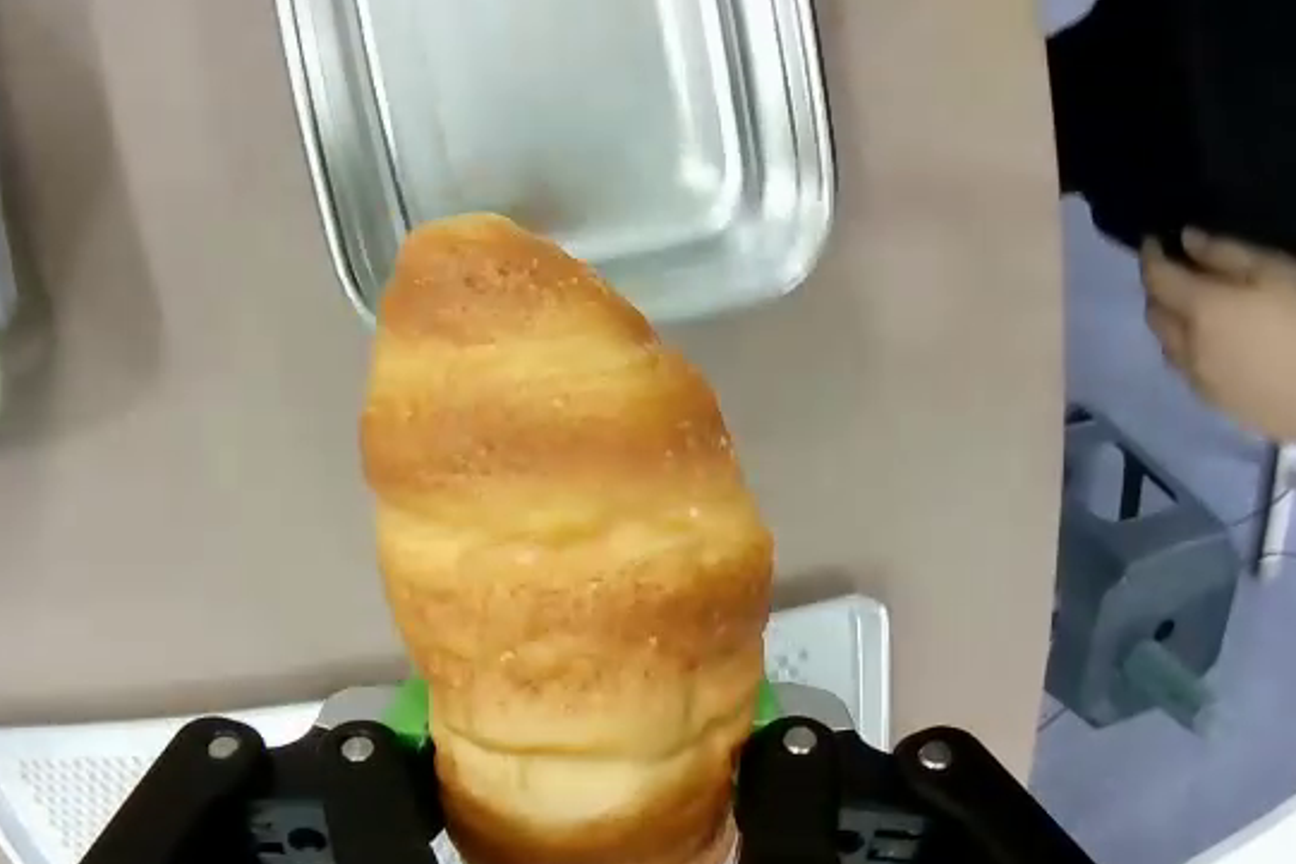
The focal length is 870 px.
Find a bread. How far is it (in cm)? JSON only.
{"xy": [578, 546], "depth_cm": 9.3}
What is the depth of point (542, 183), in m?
0.257
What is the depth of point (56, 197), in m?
0.244
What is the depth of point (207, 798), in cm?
8.7
